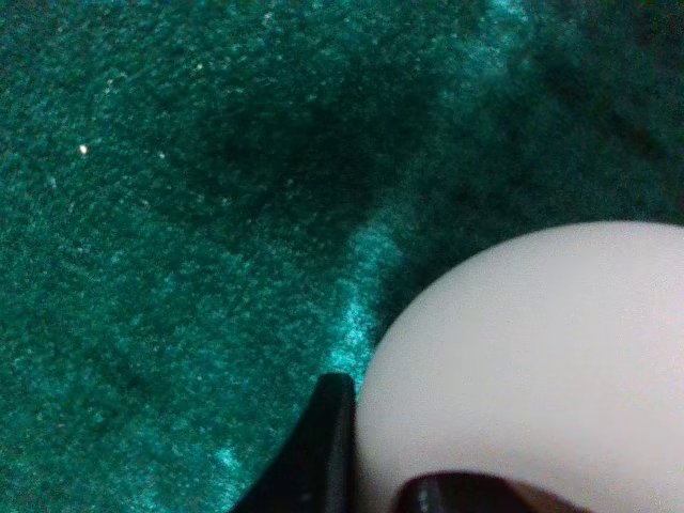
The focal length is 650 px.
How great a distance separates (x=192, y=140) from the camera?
124mm

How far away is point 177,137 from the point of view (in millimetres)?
124

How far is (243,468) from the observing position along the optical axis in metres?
0.144

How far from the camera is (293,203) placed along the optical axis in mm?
126

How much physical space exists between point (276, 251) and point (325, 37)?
4.1 cm

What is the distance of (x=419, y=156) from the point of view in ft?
0.400

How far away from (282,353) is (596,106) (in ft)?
0.252

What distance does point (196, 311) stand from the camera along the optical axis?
13.4 centimetres

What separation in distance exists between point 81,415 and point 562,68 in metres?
0.120

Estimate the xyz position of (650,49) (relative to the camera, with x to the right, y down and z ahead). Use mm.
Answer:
(54, -35, 115)

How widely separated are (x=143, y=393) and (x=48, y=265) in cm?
3.3

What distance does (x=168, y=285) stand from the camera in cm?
13.3

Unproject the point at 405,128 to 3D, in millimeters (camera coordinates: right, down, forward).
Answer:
(12, -23, 121)

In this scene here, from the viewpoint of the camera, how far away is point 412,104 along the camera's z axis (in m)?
0.119

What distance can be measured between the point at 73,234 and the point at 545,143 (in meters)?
0.093

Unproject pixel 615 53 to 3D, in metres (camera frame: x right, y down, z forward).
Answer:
(0.048, -0.034, 0.115)

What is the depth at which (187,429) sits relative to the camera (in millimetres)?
142

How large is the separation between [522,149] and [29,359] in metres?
0.110
